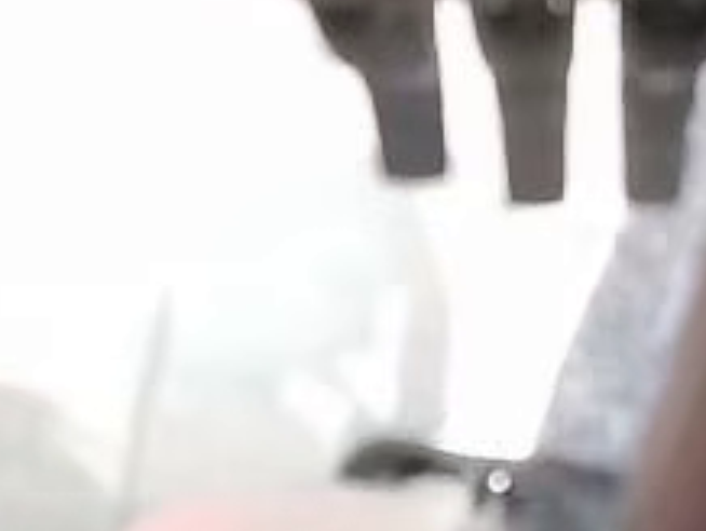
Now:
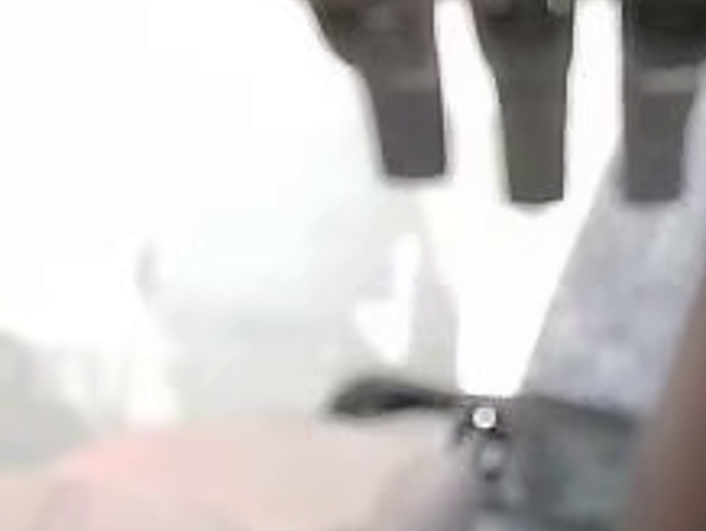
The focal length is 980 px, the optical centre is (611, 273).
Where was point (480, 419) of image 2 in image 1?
[495, 483]
